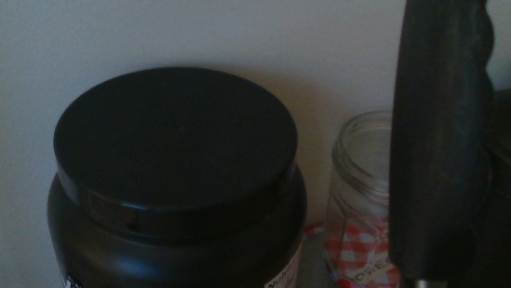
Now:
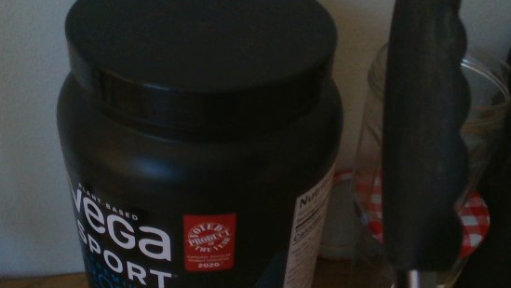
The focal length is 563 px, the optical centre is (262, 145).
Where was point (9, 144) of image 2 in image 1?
[3, 217]
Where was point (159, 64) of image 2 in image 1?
[139, 181]
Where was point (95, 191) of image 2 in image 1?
[83, 285]
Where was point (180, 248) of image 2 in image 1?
out of view
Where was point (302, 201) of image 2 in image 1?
[270, 286]
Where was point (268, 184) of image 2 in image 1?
[238, 277]
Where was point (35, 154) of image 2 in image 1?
[27, 223]
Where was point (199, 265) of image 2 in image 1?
out of view
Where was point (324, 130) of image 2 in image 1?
[288, 222]
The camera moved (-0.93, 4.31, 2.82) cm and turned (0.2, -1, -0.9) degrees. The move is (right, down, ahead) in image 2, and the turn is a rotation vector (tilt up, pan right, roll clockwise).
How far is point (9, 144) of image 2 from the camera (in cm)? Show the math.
Match in image 1: (3, 217)
Lens distortion: small
Without the rotation = (3, 217) rotated by (-0.2, 1, 0.9) degrees = (14, 214)
Shift in y = 214 - 144 = 70 px
Pixels from centre = 214 - 145 = 69 px
Depth = (focal length * move down - pixels from centre * move ahead) / shift = (563 * 4.31 - 69 * 2.82) / 70 = (2426.53 - 194.58) / 70 = 2231.95 / 70 = 31.9 cm
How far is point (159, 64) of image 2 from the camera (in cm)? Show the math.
Match in image 1: (139, 181)
Lens distortion: small
Without the rotation = (139, 181) rotated by (-0.2, 1, 0.9) degrees = (149, 181)
Shift in y = 181 - 64 = 117 px
Pixels from centre = 181 - 145 = 36 px
Depth = (focal length * move down - pixels from centre * move ahead) / shift = (563 * 4.31 - 36 * 2.82) / 117 = (2426.53 - 101.52) / 117 = 2325.01 / 117 = 19.9 cm
